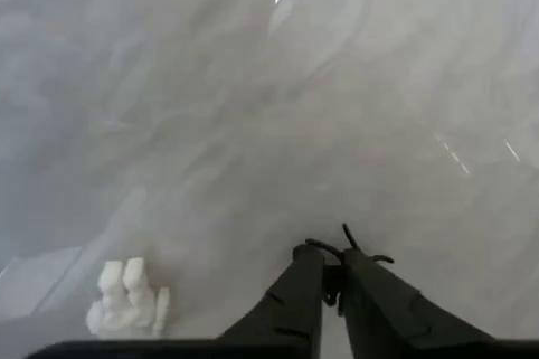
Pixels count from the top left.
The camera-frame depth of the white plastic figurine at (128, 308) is 0.088 m.
